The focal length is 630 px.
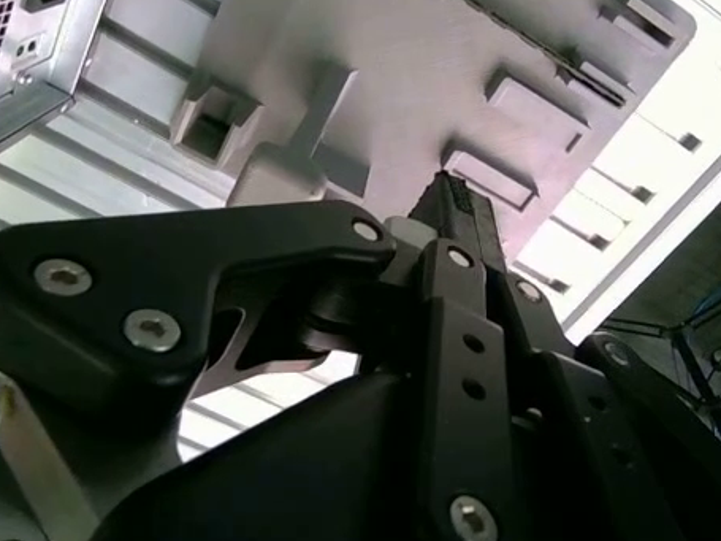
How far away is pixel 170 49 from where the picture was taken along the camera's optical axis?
0.348m

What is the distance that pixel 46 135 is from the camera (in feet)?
1.262

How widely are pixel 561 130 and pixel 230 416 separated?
1.076ft

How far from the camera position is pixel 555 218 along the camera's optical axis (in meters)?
0.379

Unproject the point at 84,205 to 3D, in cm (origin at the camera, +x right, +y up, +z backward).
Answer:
(-17.4, 4.1, -40.9)

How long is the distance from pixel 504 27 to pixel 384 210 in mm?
125

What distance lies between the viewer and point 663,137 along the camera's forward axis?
0.344 m

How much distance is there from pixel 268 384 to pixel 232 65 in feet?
0.781

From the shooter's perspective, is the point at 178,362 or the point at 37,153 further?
the point at 37,153

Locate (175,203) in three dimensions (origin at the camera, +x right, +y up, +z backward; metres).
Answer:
(-0.115, 0.042, -0.401)

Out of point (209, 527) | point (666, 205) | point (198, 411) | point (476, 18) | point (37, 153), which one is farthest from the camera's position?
point (198, 411)

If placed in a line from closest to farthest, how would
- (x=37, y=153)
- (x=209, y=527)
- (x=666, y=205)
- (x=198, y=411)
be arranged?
(x=209, y=527), (x=666, y=205), (x=37, y=153), (x=198, y=411)

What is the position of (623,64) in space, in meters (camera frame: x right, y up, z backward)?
(0.139, 0.109, -0.318)

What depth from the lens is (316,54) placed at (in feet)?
1.099

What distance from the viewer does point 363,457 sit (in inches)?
3.08

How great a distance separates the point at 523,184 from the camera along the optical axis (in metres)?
0.355

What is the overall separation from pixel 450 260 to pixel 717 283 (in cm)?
140.6

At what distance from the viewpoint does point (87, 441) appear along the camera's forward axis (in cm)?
7.7

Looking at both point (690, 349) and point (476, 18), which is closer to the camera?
point (476, 18)

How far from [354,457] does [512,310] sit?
54mm

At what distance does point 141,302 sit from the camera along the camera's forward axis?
82 mm

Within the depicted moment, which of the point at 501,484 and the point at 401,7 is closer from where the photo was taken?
the point at 501,484
